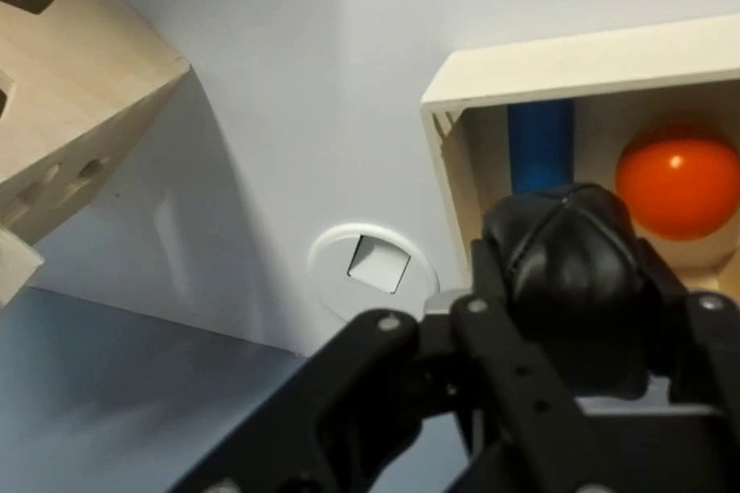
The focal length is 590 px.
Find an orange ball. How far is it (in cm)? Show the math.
Location: (681, 174)
Endpoints: (680, 138), (680, 240)
Span in the image = 240 − 138 = 102 px
True span ≈ 4.2 cm
Distance = focal length × true span / span in the image = 590 × 4.2 / 102 = 24.3 cm
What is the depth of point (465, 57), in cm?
26.3
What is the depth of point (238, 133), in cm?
32.7
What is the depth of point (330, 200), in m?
0.339
